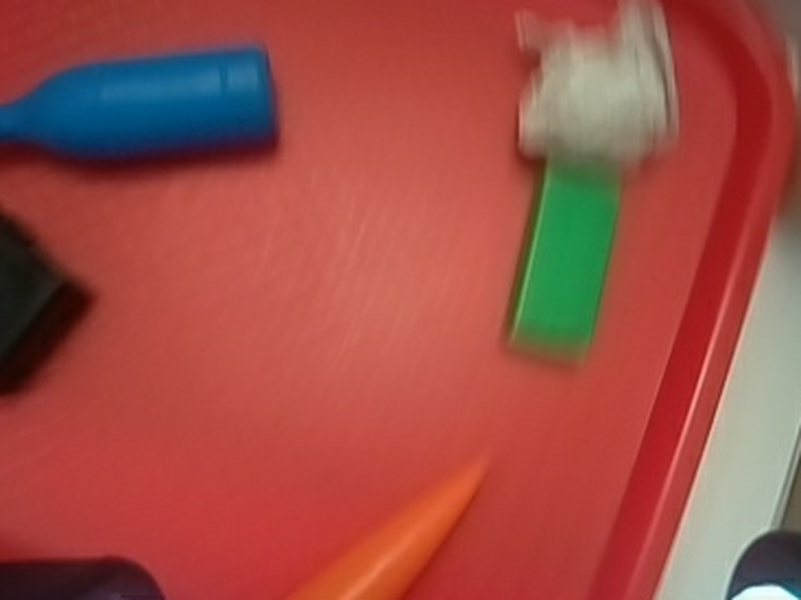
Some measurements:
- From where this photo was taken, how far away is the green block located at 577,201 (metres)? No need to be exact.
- I'd say 0.27 metres.
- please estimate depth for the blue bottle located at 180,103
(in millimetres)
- Approximately 245 millimetres.
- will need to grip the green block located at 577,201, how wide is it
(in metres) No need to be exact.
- Something like 0.03 metres.
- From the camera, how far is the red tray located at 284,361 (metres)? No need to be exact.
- Looks like 0.26 metres.
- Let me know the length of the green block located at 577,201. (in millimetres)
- It's about 69 millimetres long.
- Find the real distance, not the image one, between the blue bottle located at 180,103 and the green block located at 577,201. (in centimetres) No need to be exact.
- About 15 centimetres apart.
